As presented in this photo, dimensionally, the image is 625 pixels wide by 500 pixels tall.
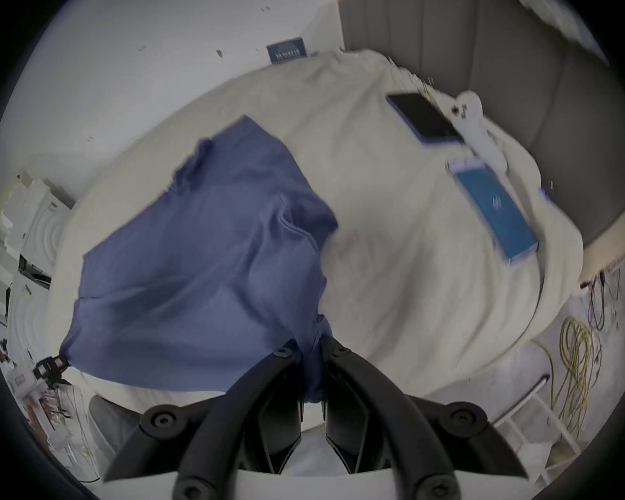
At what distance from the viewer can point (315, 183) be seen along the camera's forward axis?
9.37 inches

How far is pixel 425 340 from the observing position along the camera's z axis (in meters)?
0.141

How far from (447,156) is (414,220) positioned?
136mm

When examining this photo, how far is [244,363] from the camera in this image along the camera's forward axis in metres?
0.168

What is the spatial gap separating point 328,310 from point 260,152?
0.817 feet

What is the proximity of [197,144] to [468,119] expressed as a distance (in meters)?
0.478

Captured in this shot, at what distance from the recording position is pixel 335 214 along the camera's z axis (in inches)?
8.37

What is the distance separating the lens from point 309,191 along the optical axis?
0.744 feet

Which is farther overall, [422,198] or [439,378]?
[422,198]

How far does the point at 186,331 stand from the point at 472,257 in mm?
317

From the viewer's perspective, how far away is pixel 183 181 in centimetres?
29.4

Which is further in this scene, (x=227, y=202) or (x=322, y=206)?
(x=227, y=202)

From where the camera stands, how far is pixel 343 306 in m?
0.171

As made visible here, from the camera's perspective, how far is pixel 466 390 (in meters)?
0.112

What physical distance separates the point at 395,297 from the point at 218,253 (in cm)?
19.8

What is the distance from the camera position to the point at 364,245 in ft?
0.625

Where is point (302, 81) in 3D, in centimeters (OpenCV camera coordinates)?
(-2.8, -44.7, 40.8)

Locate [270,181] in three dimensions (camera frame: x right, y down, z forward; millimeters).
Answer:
(-53, -87, 244)

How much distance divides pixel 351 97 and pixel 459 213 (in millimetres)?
302

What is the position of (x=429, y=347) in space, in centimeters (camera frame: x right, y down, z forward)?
(9.9, 8.3, 13.8)
